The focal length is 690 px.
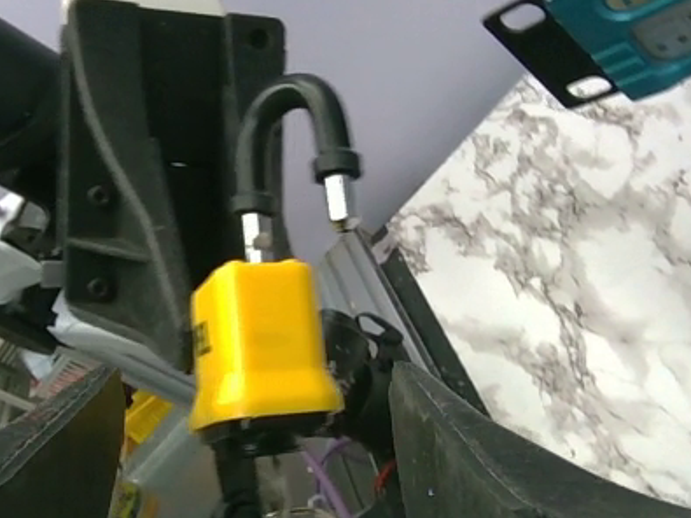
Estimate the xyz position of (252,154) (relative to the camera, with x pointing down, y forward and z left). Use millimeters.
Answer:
(-24, 160, 22)

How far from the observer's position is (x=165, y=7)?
0.752 ft

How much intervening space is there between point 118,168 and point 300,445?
0.095 metres

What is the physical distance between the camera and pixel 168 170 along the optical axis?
0.232m

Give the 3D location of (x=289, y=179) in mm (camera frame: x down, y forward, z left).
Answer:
(-91, 789, 65)

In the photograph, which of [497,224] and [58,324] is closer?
[58,324]

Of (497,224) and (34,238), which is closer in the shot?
(34,238)

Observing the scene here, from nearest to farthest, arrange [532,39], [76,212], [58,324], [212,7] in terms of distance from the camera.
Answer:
[532,39] < [76,212] < [212,7] < [58,324]

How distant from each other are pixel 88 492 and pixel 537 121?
24.90 inches

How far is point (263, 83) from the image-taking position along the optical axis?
0.747ft

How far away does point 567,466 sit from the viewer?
0.299 feet

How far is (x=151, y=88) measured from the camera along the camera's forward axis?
226 millimetres

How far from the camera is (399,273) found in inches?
28.34

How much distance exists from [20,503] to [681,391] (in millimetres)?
437

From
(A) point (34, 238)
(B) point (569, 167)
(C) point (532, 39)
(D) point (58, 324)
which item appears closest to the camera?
(C) point (532, 39)

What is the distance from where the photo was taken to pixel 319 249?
2.783ft

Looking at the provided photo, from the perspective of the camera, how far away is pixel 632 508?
73 mm

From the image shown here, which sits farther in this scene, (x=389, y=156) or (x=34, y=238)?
(x=389, y=156)

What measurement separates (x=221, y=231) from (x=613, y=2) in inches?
5.42

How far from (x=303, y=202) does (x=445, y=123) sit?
0.183m

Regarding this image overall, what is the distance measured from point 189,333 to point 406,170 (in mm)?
666

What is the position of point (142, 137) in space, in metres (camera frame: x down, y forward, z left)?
(-0.036, 0.198, 0.060)

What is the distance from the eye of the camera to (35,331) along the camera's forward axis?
0.557 metres
